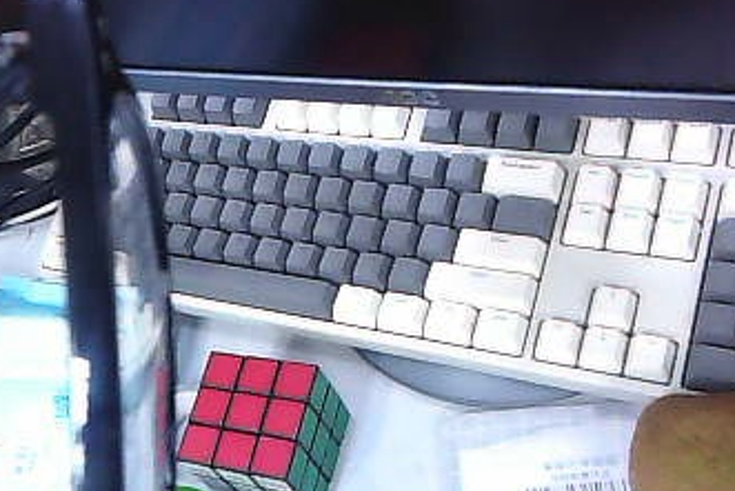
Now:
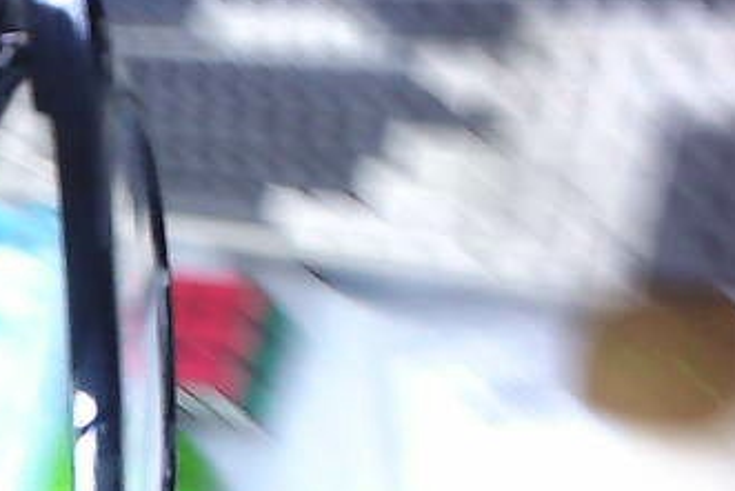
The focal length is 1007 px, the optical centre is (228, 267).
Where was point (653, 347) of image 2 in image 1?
[710, 454]
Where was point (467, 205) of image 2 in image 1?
[524, 302]
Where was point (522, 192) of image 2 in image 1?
[580, 291]
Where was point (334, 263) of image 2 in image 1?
[391, 354]
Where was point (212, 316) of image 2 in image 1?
[270, 403]
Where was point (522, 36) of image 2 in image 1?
[581, 139]
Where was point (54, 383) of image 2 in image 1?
hidden
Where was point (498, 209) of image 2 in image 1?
[555, 308]
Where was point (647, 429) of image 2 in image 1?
out of view
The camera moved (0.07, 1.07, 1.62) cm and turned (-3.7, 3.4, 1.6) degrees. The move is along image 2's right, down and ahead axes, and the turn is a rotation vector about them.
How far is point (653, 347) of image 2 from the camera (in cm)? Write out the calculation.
Same point in image 1: (710, 454)
Lens distortion: small
With the camera's turn undone = (710, 454) rotated by (3.7, -3.4, -1.6) degrees = (638, 371)
Disparity in y = 371 - 347 = 24 px
Pixels from centre = 371 - 267 = 104 px
Depth = (focal length * move down - pixels from centre * move ahead) / disparity = (1007 * 1.07 - 104 * 1.62) / 24 = (1077.49 - 168.48) / 24 = 909.01 / 24 = 37.9 cm
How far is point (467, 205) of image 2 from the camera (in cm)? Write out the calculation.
Same point in image 1: (524, 302)
Lens distortion: small
With the camera's turn undone = (524, 302) rotated by (3.7, -3.4, -1.6) degrees = (460, 230)
Disparity in y = 230 - 205 = 25 px
Pixels from centre = 230 - 267 = -37 px
Depth = (focal length * move down - pixels from centre * move ahead) / disparity = (1007 * 1.07 - (-37) * 1.62) / 25 = (1077.49 - (-59.94)) / 25 = 1137.43 / 25 = 45.5 cm
